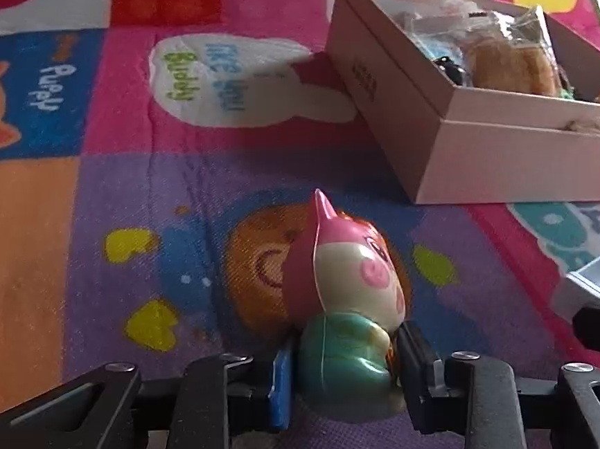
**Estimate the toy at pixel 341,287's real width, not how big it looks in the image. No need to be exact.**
32 millimeters

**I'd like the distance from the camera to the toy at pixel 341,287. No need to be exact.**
133 millimeters

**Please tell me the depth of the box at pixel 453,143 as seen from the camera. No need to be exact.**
247 millimeters

